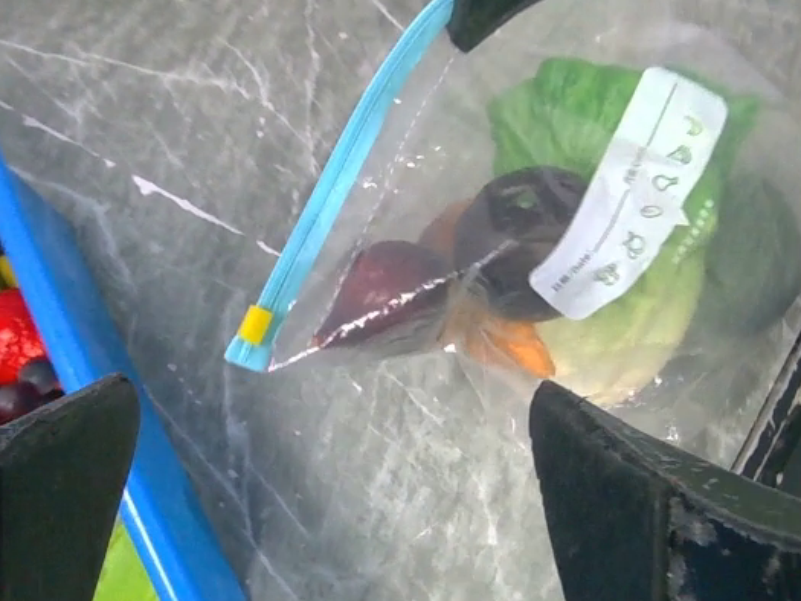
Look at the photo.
Prompt: Horizontal alignment with the teal zipper requires moving which way, left or right? Answer in a sentence.
Response: The side of the gripper that the teal zipper is on is the left.

Prompt: What forward distance along the gripper's pointing direction separates the fingertips from the teal zipper? Answer in a sentence.
Response: Along the gripper's pointing direction, the teal zipper lies ahead of the fingertips by 10.1 centimetres.

